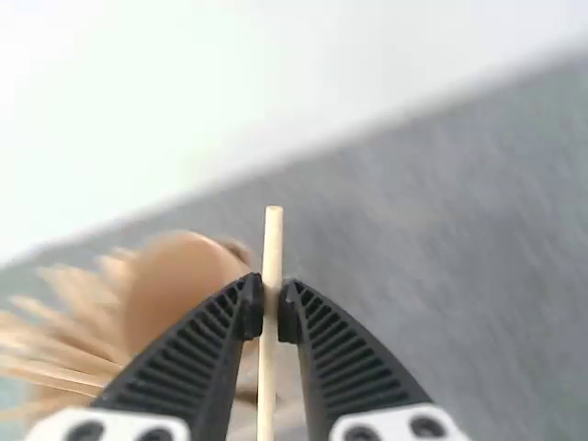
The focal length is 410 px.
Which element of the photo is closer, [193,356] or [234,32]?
[193,356]

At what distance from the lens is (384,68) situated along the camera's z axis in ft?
1.277

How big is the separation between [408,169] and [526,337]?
196 millimetres

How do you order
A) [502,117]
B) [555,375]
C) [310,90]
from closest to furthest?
1. [555,375]
2. [310,90]
3. [502,117]

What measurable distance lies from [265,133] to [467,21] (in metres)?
0.210

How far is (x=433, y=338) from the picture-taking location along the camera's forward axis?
0.346 m

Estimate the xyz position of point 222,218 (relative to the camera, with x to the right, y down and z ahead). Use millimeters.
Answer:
(-93, -3, 481)

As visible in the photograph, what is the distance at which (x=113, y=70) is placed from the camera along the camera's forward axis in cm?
33.9

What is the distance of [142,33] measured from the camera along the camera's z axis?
0.320m

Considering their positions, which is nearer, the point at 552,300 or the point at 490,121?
the point at 552,300

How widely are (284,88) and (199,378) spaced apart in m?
0.336

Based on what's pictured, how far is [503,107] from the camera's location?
0.440m

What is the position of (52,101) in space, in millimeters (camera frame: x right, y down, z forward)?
(-211, -101, 350)

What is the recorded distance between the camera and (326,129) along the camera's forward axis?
0.435 meters

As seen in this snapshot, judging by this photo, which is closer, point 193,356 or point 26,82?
point 193,356

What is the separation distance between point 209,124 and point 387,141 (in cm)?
19.6

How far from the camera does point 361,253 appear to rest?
40.6 centimetres

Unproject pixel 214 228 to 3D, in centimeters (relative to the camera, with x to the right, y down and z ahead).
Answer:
(-10.2, 0.8, 47.7)

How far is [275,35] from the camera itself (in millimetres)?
344

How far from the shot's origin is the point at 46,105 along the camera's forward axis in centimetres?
35.1

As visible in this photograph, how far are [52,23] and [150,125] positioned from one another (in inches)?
4.35

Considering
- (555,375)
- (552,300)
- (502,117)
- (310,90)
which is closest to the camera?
(555,375)

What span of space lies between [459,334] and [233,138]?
0.910ft
